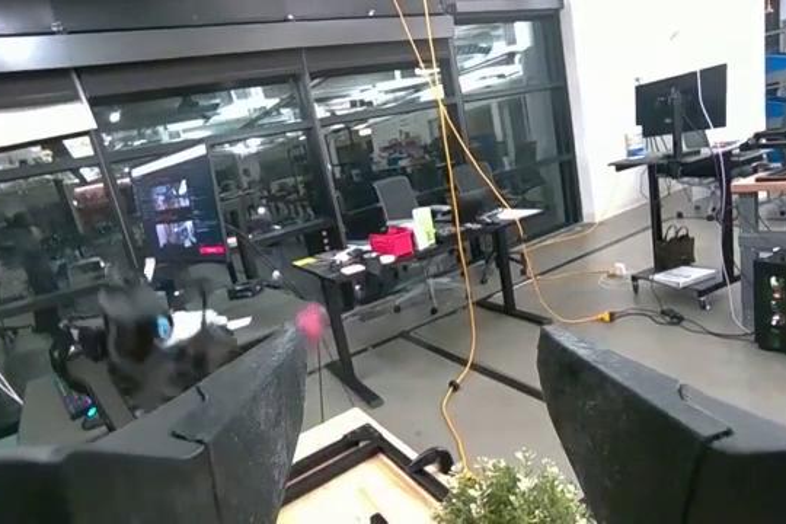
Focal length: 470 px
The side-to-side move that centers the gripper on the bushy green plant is 0.107 meters to the right.
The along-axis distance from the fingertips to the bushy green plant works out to 0.241 meters.
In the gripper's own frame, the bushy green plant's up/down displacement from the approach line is 0.304 meters down.
